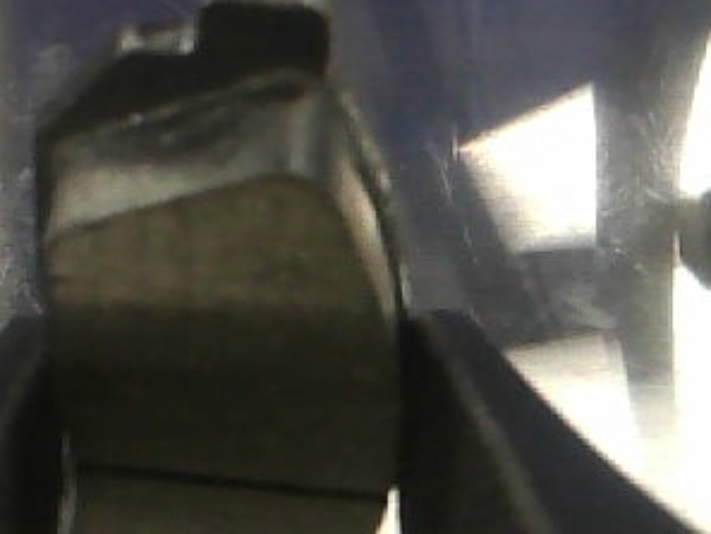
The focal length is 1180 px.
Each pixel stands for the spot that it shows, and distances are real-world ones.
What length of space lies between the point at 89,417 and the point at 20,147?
0.241 m

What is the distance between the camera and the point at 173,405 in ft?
0.372

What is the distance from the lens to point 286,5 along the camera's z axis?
0.098 metres

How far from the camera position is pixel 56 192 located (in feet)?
0.332

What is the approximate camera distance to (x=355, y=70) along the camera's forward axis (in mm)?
376

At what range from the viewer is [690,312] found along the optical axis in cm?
36.0

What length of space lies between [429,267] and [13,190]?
0.403ft

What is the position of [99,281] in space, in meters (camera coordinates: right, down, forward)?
(-0.022, 0.001, 0.103)

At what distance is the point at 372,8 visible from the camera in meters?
0.388

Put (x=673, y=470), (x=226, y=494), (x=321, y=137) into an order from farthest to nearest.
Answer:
1. (x=673, y=470)
2. (x=226, y=494)
3. (x=321, y=137)

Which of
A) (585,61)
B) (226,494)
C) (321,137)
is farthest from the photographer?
(585,61)

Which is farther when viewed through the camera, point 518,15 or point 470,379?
point 518,15

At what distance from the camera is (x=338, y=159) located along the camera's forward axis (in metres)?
0.100

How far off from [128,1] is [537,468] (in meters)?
0.308

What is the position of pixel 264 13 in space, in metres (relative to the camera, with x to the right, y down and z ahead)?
(-0.007, -0.021, 0.097)

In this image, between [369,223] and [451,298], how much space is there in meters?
0.243

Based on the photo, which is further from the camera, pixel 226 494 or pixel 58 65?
pixel 58 65

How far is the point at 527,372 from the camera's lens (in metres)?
0.342

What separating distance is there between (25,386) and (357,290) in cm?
3.1

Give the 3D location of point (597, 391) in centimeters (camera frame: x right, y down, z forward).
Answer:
(6.6, 3.3, 34.4)

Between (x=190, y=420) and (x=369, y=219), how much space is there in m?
0.027

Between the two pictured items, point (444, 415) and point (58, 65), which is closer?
point (444, 415)

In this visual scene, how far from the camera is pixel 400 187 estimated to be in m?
0.360
